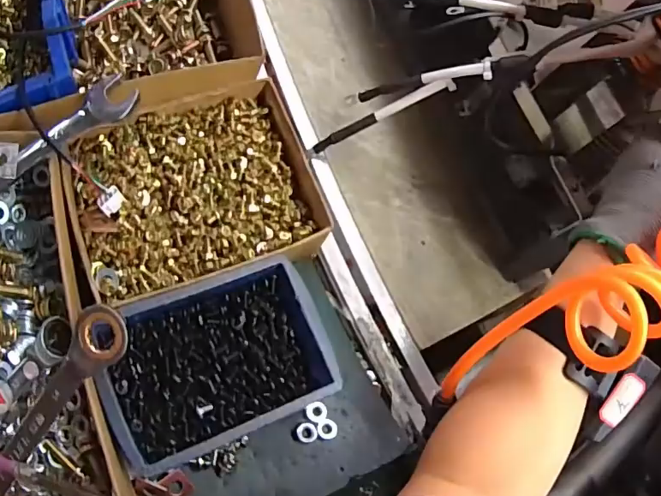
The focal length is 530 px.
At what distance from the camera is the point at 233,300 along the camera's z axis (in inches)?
13.18

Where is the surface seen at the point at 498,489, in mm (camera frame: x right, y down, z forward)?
(84, 136, 260)

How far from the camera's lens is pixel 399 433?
359mm

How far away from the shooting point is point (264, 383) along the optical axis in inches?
12.80

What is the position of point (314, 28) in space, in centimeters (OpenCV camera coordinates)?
(-2.7, -22.2, 51.4)

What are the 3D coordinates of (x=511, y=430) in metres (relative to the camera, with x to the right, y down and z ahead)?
(0.095, 0.103, 0.269)

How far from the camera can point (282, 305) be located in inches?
13.39

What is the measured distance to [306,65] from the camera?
1.628 feet

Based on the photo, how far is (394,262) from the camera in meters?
0.445

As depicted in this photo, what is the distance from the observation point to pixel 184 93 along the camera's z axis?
14.68 inches

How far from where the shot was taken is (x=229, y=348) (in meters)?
0.329

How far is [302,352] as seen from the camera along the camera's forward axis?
1.099 feet
